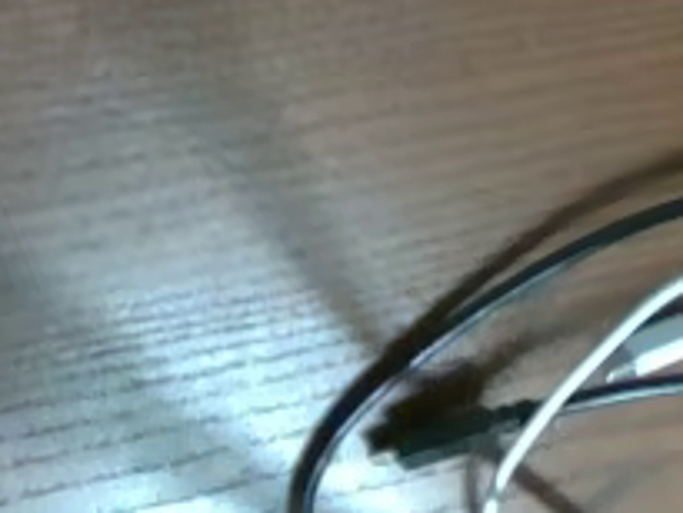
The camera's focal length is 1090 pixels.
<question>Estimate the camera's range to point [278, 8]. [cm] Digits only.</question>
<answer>20.9</answer>
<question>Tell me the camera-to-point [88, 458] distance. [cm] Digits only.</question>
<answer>22.8</answer>
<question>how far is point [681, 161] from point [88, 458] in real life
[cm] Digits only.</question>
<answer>13.7</answer>
